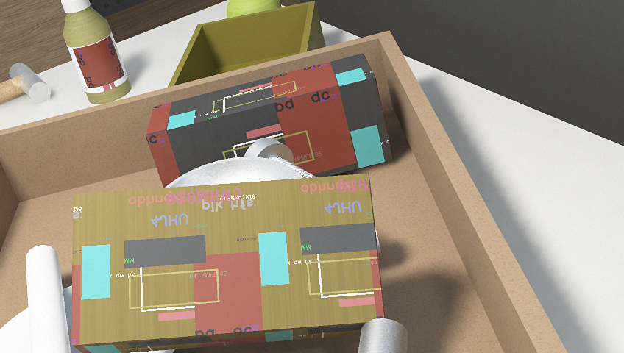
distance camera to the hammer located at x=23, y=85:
108.3 cm
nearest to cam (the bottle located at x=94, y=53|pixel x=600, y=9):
pixel x=600, y=9
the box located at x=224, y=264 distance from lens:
49.6 cm
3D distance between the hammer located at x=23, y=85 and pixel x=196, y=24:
25.3 cm
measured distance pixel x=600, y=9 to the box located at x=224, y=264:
45.1 cm
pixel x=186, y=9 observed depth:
387.8 cm
